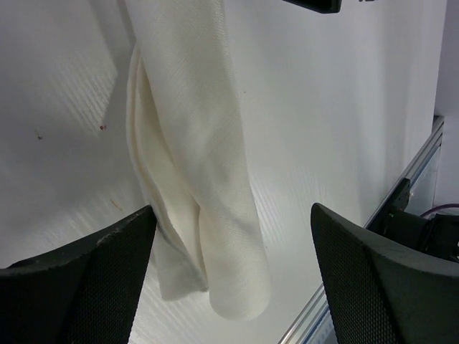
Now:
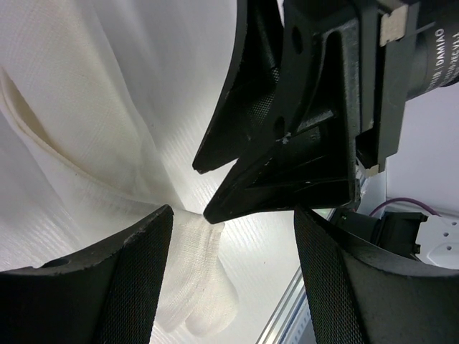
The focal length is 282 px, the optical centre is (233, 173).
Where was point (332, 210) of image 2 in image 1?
[379, 206]
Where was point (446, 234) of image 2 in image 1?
out of view
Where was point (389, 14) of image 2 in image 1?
out of view
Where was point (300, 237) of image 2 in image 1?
on the gripper
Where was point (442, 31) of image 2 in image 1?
out of view
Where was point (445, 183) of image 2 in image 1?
out of view
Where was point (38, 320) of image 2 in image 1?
on the gripper
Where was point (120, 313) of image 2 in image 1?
on the gripper
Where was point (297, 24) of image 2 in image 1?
moved
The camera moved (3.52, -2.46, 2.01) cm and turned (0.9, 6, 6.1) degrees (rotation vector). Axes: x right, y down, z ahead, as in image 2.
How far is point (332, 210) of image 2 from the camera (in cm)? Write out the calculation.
In image 1: (379, 206)
Lens distortion: small
With the camera's turn undone = (379, 206) rotated by (-0.9, -6, -6.1) degrees = (346, 195)
Shift in y = 195 - 210 = -15 px
Pixels from centre = 195 - 173 = 22 px
Depth = (focal length × move down - pixels from centre × move ahead) / shift = (282 × (-2.46) - 22 × 2.01) / (-15) = (-693.72 - 44.22) / (-15) = -737.94 / (-15) = 49.2 cm
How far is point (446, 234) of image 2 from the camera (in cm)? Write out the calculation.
In image 1: out of view, so can't triangulate
Depth by eye ≈ 36.9 cm
